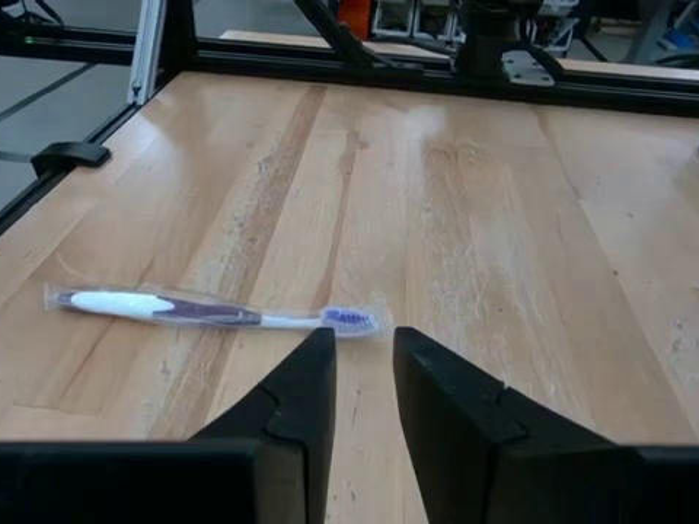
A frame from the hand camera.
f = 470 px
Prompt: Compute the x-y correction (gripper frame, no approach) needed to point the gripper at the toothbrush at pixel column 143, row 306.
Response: 4.3 in left, 2.3 in down.

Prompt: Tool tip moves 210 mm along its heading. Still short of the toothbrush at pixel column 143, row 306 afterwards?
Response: No

